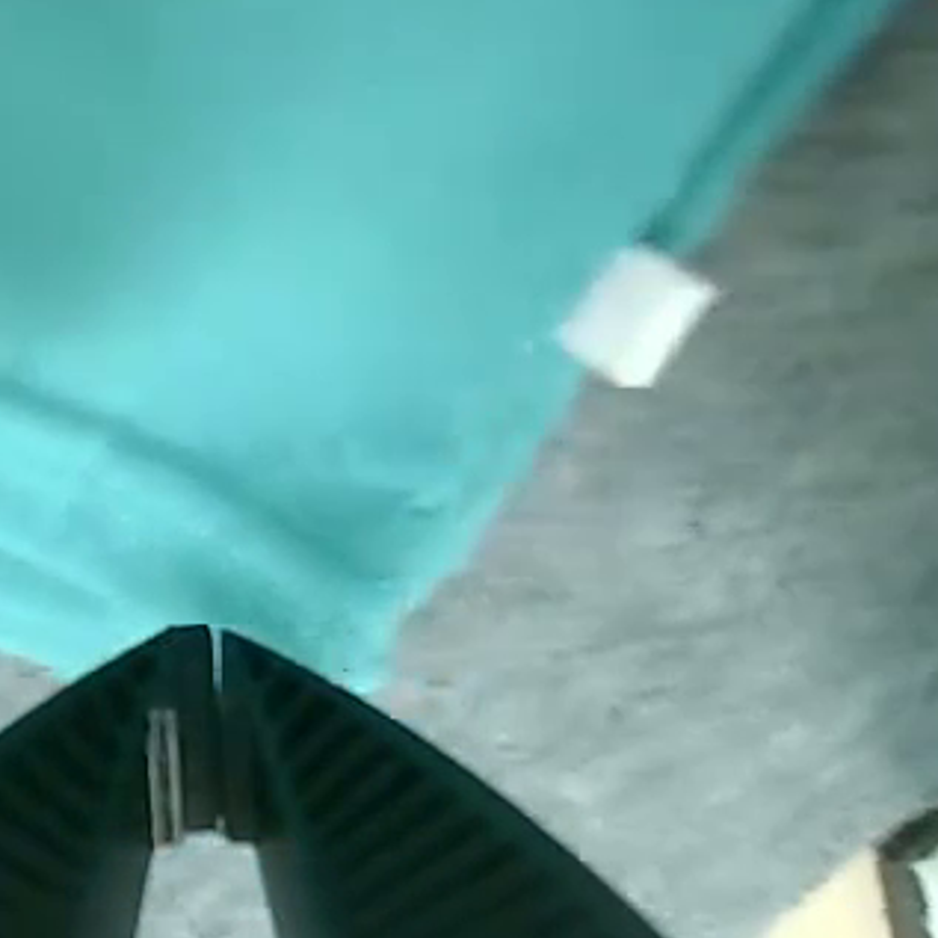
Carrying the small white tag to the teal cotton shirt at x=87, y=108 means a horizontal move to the left in the frame.
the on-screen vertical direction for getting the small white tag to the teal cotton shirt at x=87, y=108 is up
